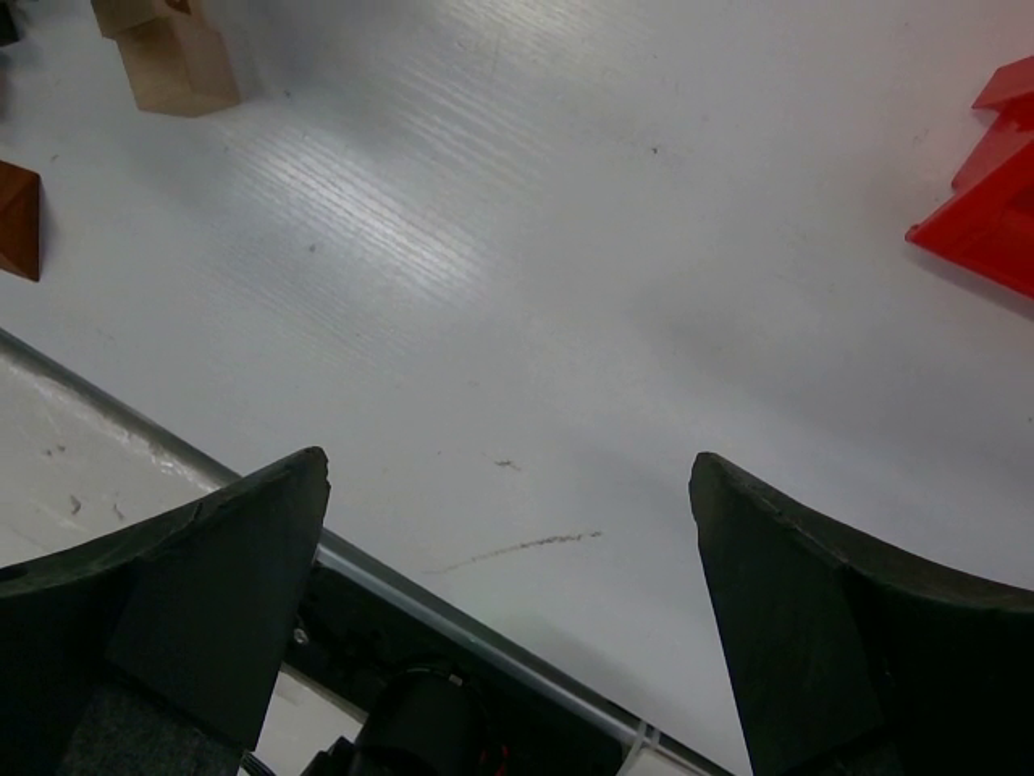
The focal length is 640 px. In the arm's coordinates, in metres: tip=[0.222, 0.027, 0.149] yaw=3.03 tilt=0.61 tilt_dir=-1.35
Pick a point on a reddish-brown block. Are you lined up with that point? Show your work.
Reddish-brown block: pixel (26, 235)
Going straight down, the gripper lands at: (593, 334)
Offset right in the image ~ -0.294 m
Offset up in the image ~ 0.040 m
Image right, in the arm's axes = (cos(yaw), sin(yaw)) = (cos(3.03), sin(3.03)) = (-0.994, 0.111)
Image up, in the arm's axes = (-sin(yaw), cos(yaw)) = (-0.111, -0.994)
Move = offset right * image right + offset up * image up = -0.294 * (-0.994, 0.111) + 0.040 * (-0.111, -0.994) = (0.288, -0.072) m
New position = tip + move = (0.222, 0.027) + (0.288, -0.072) = (0.510, -0.045) m
Distance to move = sqrt(0.288**2 + (-0.072)**2) = 0.297 m
Lined up (within 0.02 m)? 0.297 >= 0.02, so no
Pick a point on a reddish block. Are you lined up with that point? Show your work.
Reddish block: pixel (981, 230)
Going straight down, the gripper lands at: (593, 334)
Offset right in the image ~ 0.129 m
Offset up in the image ~ 0.049 m
Image right, in the arm's axes = (cos(yaw), sin(yaw)) = (cos(3.03), sin(3.03)) = (-0.994, 0.111)
Image up, in the arm's axes = (-sin(yaw), cos(yaw)) = (-0.111, -0.994)
Move = offset right * image right + offset up * image up = 0.129 * (-0.994, 0.111) + 0.049 * (-0.111, -0.994) = (-0.134, -0.034) m
New position = tip + move = (0.222, 0.027) + (-0.134, -0.034) = (0.088, -0.007) m
Distance to move = sqrt((-0.134)**2 + (-0.034)**2) = 0.138 m
Lined up (within 0.02 m)? 0.138 >= 0.02, so no
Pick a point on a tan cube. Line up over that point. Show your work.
Tan cube: pixel (173, 57)
Going straight down, the gripper lands at: (593, 334)
Offset right in the image ~ -0.170 m
Offset up in the image ~ 0.114 m
Image right, in the arm's axes = (cos(yaw), sin(yaw)) = (cos(3.03), sin(3.03)) = (-0.994, 0.111)
Image up, in the arm's axes = (-sin(yaw), cos(yaw)) = (-0.111, -0.994)
Move = offset right * image right + offset up * image up = -0.170 * (-0.994, 0.111) + 0.114 * (-0.111, -0.994) = (0.156, -0.132) m
New position = tip + move = (0.222, 0.027) + (0.156, -0.132) = (0.378, -0.105) m
Distance to move = sqrt(0.156**2 + (-0.132)**2) = 0.204 m
Lined up before the move (within 0.02 m)? 0.204 >= 0.02, so no
